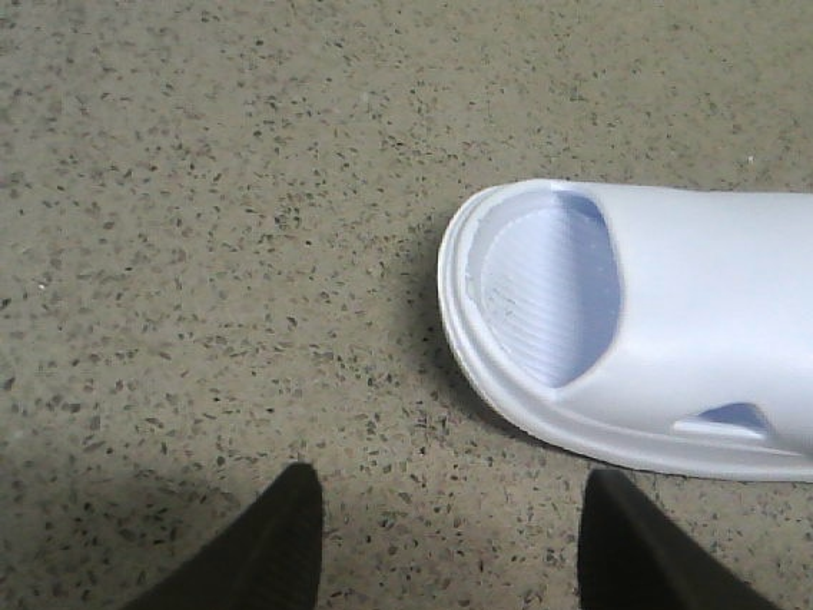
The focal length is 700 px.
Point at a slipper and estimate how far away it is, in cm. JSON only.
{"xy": [666, 330], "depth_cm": 19.5}
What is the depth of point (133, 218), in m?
0.202
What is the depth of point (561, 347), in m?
0.205
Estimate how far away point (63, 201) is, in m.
0.197
